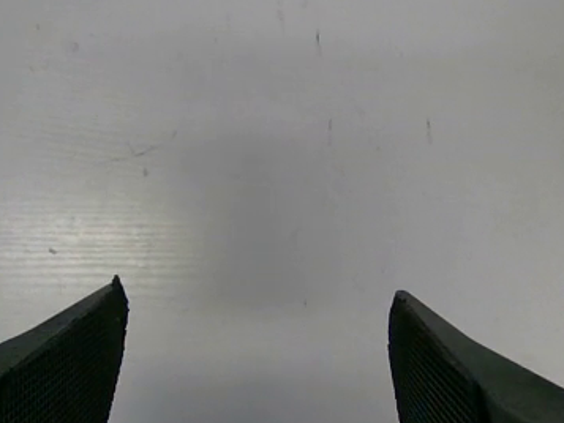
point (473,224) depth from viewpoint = 380 mm
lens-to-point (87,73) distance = 345 mm
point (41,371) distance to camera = 99 mm
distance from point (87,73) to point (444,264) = 235 mm
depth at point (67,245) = 327 mm
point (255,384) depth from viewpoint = 336 mm
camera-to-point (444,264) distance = 372 mm
